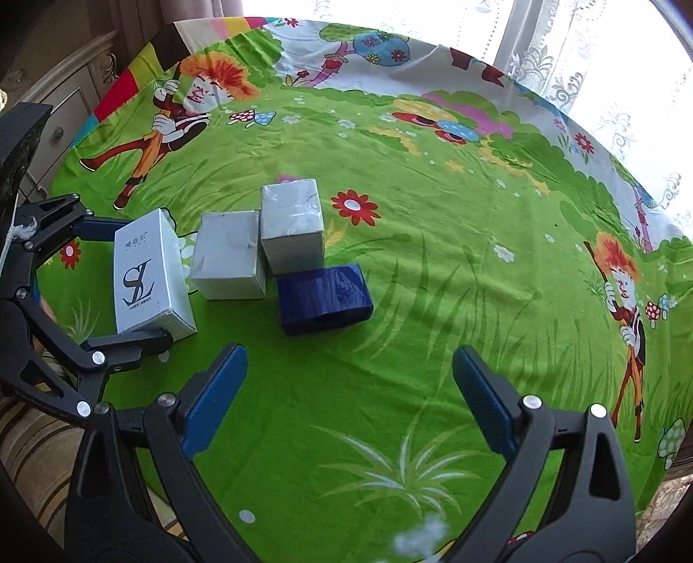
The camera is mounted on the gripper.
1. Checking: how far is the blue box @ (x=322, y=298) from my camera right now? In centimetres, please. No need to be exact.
14cm
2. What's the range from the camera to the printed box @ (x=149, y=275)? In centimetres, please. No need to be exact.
12cm
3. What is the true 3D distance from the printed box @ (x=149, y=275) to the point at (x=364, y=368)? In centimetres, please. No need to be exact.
14cm
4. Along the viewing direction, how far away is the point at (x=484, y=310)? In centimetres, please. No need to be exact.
17cm
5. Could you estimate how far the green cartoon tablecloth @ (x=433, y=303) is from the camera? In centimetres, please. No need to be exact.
17cm
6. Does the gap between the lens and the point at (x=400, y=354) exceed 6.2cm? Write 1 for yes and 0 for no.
1
